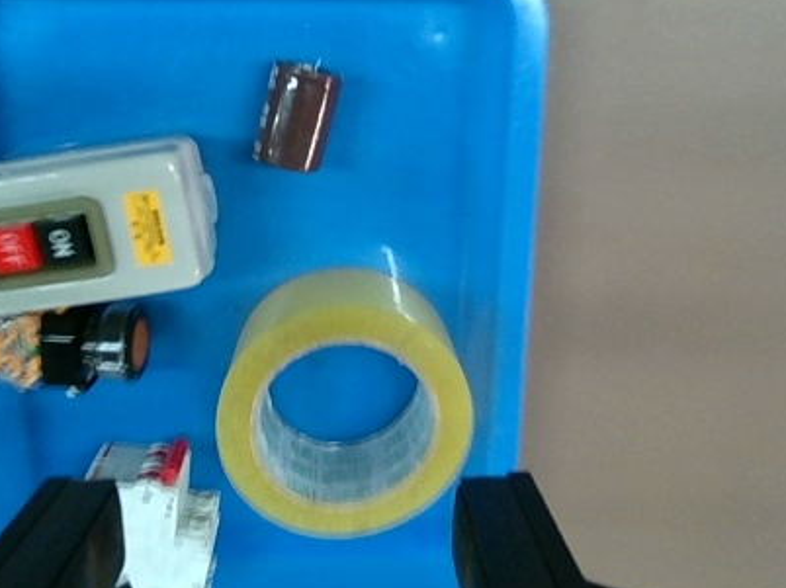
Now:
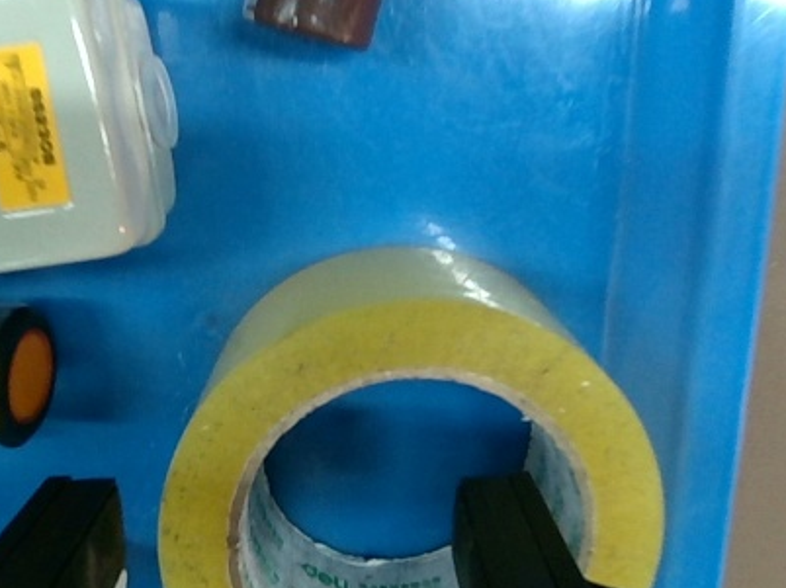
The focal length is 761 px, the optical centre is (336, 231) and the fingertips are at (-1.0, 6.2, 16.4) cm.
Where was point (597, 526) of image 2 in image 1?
[439, 419]
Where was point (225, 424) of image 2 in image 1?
[249, 366]
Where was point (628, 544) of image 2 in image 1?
[456, 426]
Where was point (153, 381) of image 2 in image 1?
[203, 344]
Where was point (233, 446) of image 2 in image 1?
[253, 376]
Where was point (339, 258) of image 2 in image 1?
[307, 276]
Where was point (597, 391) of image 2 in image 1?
[435, 349]
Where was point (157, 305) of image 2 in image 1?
[205, 301]
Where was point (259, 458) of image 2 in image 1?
[265, 387]
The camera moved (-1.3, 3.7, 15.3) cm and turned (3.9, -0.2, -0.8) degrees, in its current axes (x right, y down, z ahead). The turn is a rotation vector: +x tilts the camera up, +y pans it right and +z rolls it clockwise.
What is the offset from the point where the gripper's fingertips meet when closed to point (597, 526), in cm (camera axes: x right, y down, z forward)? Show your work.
In image 1: (439, 419)
Lens distortion: small
With the camera's turn undone = (439, 419) rotated by (-3.9, 0.2, 0.8) degrees = (441, 477)
Parallax in x = 441 - 597 = -156 px
Pixels from centre = 441 - 336 = 105 px
Depth = (focal length * move right - pixels from centre * move ahead) / parallax = (761 * (-1.3) - 105 * 15.3) / (-156) = (-989.3 - 1606.5) / (-156) = -2595.8 / (-156) = 16.6 cm
Right of the camera = (x - centre x) * depth / focal length = (597 - 336) * 16.6 / 761 = 5.7 cm
Down from the camera = (y - centre y) * depth / focal length = (526 - 231) * 16.6 / 761 = 6.4 cm
From the fingertips = (right, down, depth) - fingertips = (5.7, 6.4, 16.6) - (-1.0, 6.2, 16.4) = (6.7, 0.2, 0.2) cm
If I closed now, would that point be between the fingertips? no
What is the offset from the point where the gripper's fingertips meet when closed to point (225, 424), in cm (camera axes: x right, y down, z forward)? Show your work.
In image 1: (249, 366)
Lens distortion: small
With the camera's turn undone = (249, 366) rotated by (-3.9, 0.2, 0.8) degrees = (248, 419)
Parallax in x = 248 - 225 = 23 px
Pixels from centre = 248 - 336 = -88 px
Depth = (focal length * move right - pixels from centre * move ahead) / parallax = (761 * (-1.3) - (-88) * 15.3) / 23 = (-989.3 - (-1346.4)) / 23 = 357.1 / 23 = 15.5 cm
Right of the camera = (x - centre x) * depth / focal length = (225 - 336) * 15.5 / 761 = -2.3 cm
Down from the camera = (y - centre y) * depth / focal length = (424 - 231) * 15.5 / 761 = 3.9 cm
From the fingertips = (right, down, depth) - fingertips = (-2.3, 3.9, 15.5) - (-1.0, 6.2, 16.4) = (-1.3, -2.3, -0.9) cm
If I closed now, would that point be between the fingertips? no
